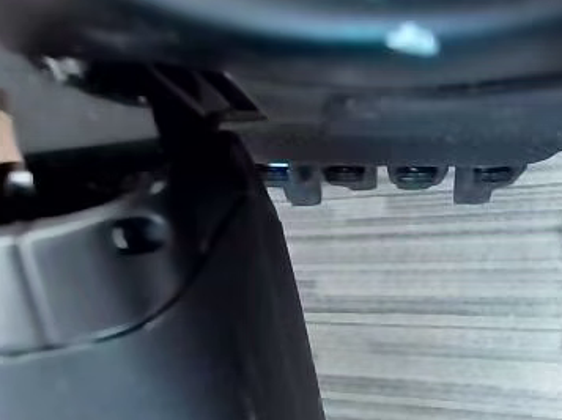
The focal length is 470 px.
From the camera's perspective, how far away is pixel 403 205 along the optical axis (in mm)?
645

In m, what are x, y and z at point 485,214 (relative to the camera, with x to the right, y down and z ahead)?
(0.261, 0.005, 0.590)

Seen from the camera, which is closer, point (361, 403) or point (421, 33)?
point (421, 33)

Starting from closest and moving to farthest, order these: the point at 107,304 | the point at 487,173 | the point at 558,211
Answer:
the point at 107,304 → the point at 487,173 → the point at 558,211

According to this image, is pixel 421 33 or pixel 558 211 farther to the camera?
pixel 558 211

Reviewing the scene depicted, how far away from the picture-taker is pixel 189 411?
51mm

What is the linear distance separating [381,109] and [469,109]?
1.2 cm

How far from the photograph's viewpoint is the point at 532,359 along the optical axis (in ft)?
1.76

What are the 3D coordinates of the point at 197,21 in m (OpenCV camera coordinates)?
(-0.008, -0.017, 0.049)

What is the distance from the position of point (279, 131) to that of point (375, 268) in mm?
600

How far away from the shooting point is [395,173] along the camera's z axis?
0.10m

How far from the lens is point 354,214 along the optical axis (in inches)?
26.70

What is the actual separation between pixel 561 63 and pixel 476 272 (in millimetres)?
582

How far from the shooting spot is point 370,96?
60mm

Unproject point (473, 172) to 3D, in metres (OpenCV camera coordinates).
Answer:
(0.041, -0.008, 0.100)

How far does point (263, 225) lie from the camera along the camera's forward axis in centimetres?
6.7

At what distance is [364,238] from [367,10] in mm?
629

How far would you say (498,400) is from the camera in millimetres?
546

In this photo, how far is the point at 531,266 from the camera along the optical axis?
1.814 feet

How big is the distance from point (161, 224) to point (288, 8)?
2.4 cm

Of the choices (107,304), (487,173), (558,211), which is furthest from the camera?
(558,211)

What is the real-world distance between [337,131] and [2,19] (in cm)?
4.1

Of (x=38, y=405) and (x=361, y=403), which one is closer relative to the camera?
(x=38, y=405)
